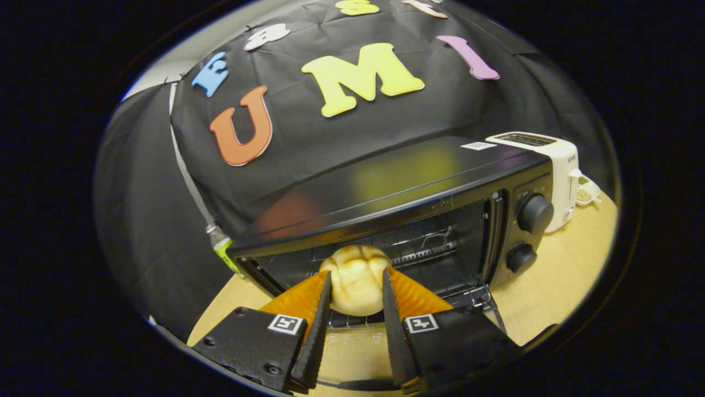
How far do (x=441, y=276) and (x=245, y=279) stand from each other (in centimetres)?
44.5

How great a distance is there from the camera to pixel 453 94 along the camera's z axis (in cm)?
39.4

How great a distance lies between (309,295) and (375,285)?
49mm

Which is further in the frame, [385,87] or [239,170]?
[239,170]

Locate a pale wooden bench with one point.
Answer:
(556,275)

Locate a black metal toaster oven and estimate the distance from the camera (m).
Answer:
(396, 215), 0.100 m

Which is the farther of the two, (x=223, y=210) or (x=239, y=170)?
(x=223, y=210)

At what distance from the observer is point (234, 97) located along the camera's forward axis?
43.5cm

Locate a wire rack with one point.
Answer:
(424, 248)

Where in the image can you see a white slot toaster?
(558, 165)

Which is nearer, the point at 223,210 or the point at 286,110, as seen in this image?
the point at 286,110

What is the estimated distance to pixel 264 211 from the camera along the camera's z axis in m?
0.58

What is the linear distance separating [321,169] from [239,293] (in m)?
0.46

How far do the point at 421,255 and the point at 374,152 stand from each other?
355mm

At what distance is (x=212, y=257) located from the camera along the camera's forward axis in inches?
20.91

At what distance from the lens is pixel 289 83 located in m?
0.43

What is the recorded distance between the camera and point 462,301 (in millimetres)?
143

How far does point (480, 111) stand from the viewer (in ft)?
1.32

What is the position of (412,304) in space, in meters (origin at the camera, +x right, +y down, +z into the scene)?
(0.030, 0.066, 0.078)

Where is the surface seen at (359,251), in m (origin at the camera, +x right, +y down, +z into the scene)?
(0.002, 0.051, 0.152)

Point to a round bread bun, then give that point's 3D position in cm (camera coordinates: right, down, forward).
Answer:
(357,284), at (0.0, 7.0, 11.7)

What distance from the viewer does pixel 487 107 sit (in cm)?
39.1
